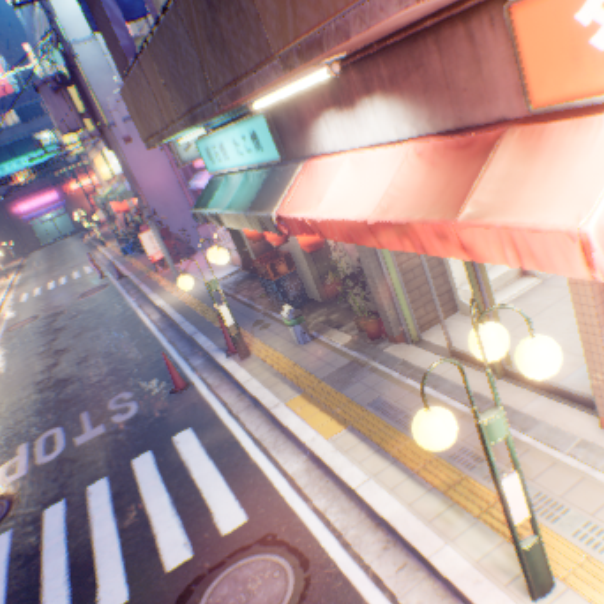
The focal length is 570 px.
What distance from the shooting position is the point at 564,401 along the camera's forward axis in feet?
20.1

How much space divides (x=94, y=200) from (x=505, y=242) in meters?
71.8

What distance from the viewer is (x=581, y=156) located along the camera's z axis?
360cm

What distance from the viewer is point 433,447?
3.46 metres

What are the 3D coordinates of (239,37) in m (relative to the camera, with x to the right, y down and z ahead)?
(-0.57, -2.45, 5.35)

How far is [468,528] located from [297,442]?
127 inches

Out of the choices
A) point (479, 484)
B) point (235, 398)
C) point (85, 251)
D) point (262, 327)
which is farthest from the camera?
point (85, 251)

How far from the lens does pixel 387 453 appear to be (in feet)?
21.5

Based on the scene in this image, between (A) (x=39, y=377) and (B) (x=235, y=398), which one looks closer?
(B) (x=235, y=398)

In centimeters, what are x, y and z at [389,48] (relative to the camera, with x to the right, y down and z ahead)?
(82, -233, 524)

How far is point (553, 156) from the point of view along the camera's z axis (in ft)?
12.5

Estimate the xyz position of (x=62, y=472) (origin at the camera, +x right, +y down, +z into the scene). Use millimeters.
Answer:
(-4131, 2969, 9905)

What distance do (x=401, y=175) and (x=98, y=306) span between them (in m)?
19.3

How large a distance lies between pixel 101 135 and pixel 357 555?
648 inches

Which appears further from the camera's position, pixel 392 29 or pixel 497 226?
pixel 392 29

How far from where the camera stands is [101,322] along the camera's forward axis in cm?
1961

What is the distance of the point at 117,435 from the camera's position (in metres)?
10.5

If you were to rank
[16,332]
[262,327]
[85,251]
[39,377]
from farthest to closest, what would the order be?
[85,251] → [16,332] → [39,377] → [262,327]

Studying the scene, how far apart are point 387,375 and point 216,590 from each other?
12.3 ft

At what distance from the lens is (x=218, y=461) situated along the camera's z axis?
8.25 metres

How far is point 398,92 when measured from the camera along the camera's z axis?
543 centimetres

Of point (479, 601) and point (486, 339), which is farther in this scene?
point (479, 601)

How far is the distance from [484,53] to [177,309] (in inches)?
522
